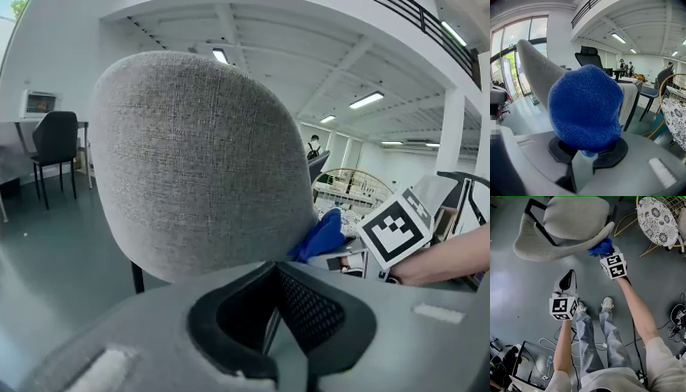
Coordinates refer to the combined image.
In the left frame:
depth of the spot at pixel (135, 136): 11.4 cm
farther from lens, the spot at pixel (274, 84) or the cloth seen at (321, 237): The spot at pixel (274, 84)
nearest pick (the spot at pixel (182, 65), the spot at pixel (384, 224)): The spot at pixel (182, 65)
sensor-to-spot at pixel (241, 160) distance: 12.6 cm
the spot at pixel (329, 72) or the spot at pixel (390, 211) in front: The spot at pixel (390, 211)
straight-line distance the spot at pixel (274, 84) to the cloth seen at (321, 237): 465.2 cm
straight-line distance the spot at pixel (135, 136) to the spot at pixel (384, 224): 26.0 cm
